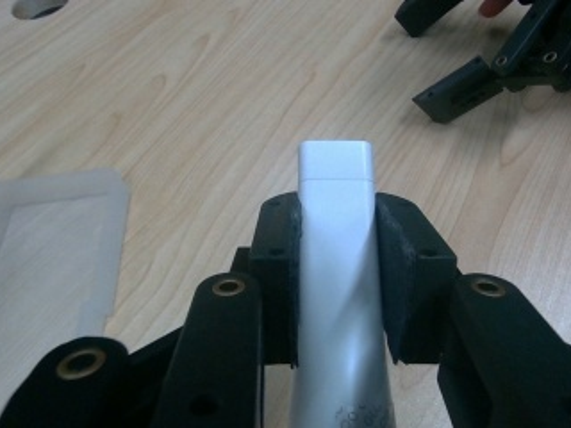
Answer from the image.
Query: Tell me if the spot at x=489, y=288 is beyond 0.05 m from the camera.
a: Yes
b: No
Result: a: Yes
Query: the spot at x=125, y=20 vs the spot at x=107, y=145, which is further away
a: the spot at x=107, y=145
b: the spot at x=125, y=20
Result: b: the spot at x=125, y=20
Query: What depth does the camera see the spot at x=225, y=54 at?
a: 0.429 m
b: 0.274 m
Result: b: 0.274 m
